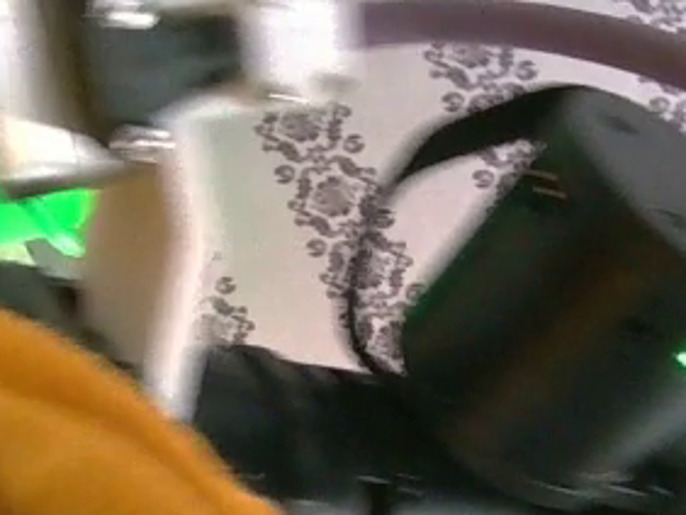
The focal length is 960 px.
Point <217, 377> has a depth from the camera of 182 mm.
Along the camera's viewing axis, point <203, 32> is 150 mm out.
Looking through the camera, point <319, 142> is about 717 mm away.
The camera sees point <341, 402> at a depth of 197 mm.
